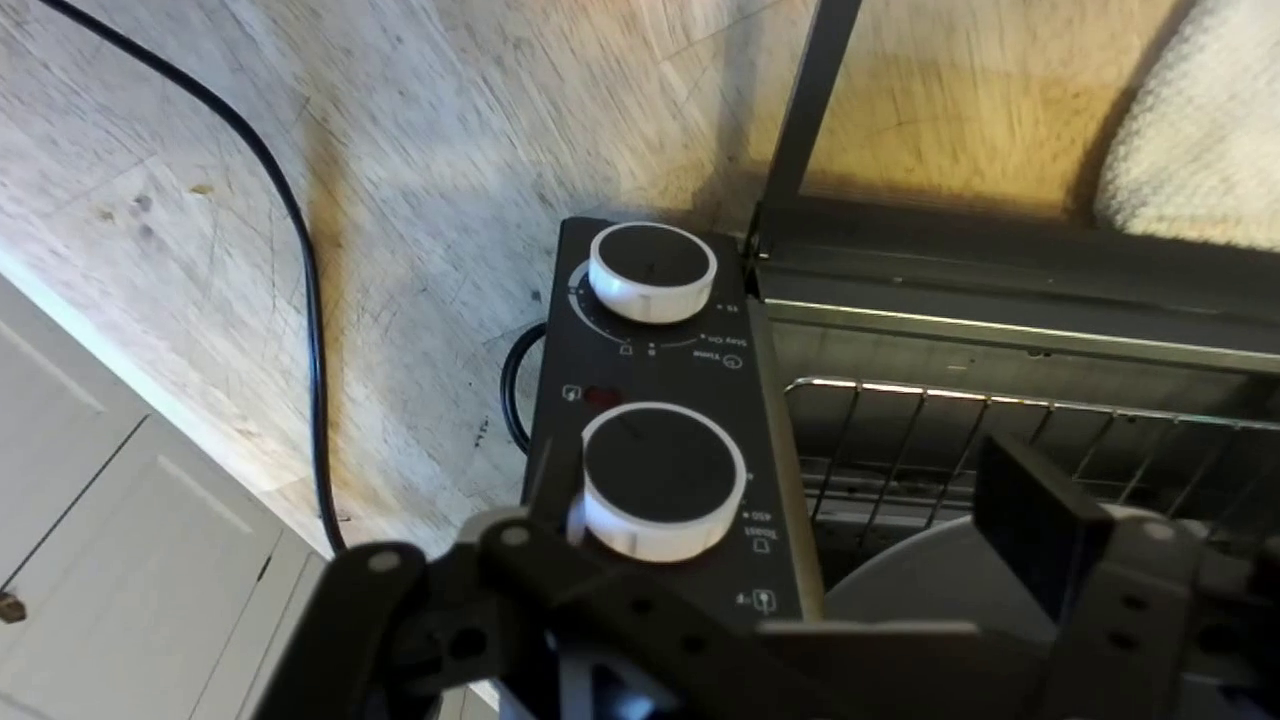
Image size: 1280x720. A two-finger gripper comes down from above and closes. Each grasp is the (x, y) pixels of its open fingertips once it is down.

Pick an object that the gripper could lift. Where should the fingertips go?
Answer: [[260, 203], [324, 191]]

